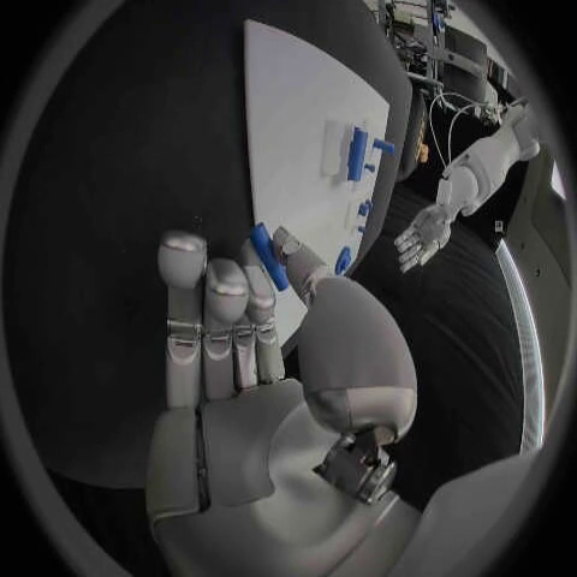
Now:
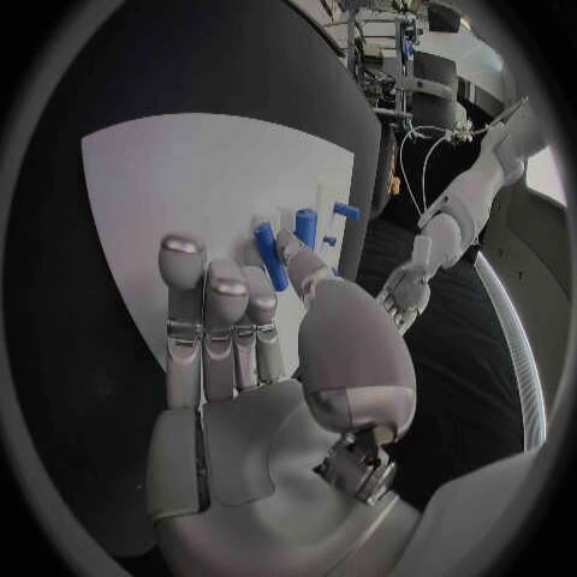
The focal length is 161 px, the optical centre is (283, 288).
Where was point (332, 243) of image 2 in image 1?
[371, 170]
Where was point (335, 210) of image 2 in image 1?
[374, 145]
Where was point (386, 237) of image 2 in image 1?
[410, 204]
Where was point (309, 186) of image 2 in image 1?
[359, 116]
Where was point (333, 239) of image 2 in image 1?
[373, 167]
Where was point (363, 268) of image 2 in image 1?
[386, 229]
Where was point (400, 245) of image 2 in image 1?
hidden
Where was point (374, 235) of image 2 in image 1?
[399, 200]
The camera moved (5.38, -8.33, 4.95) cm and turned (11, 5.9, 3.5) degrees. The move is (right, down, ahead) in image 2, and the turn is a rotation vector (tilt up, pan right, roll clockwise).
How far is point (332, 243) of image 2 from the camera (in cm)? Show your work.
In image 1: (371, 170)
Lens distortion: too large to triangulate
Estimated depth ~ 23.6 cm
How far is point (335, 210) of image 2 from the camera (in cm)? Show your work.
In image 1: (374, 145)
Lens distortion: too large to triangulate
Estimated depth ~ 25.0 cm
